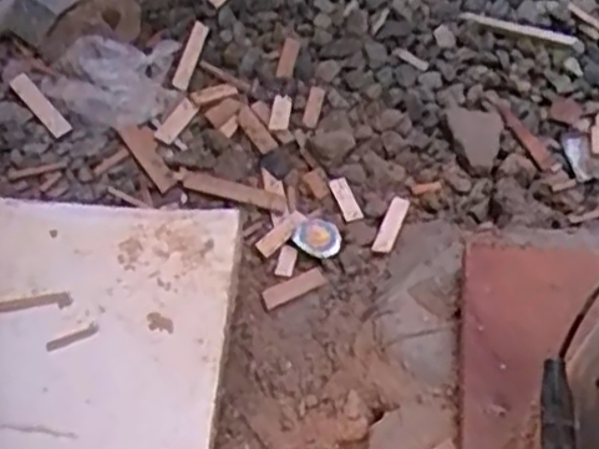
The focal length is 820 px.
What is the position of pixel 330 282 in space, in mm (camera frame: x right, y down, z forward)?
(26, 48, 675)

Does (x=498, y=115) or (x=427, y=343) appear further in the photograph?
(x=498, y=115)

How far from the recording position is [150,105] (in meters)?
0.755

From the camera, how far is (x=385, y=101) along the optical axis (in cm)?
76.9

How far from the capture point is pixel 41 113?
746 millimetres

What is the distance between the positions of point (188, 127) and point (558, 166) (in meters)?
0.344

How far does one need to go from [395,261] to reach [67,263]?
0.261 meters

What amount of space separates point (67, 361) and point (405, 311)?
0.253 metres

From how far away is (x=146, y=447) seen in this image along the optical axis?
55.8 centimetres

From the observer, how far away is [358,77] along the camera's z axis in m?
0.775

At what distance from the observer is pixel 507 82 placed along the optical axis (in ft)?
2.605

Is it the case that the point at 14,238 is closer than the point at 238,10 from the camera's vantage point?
Yes

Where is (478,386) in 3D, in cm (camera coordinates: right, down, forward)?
(12.4, 11.2, 56.9)

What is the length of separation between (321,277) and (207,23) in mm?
288

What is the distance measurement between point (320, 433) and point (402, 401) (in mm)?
65

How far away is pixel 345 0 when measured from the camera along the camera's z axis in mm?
810

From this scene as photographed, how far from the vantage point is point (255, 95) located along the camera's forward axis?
77.0 cm

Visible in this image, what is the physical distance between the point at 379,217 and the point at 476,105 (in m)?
0.160

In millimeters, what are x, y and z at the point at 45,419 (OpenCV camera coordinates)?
(-176, 135, 571)

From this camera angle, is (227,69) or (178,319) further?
(227,69)

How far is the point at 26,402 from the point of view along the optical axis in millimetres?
576
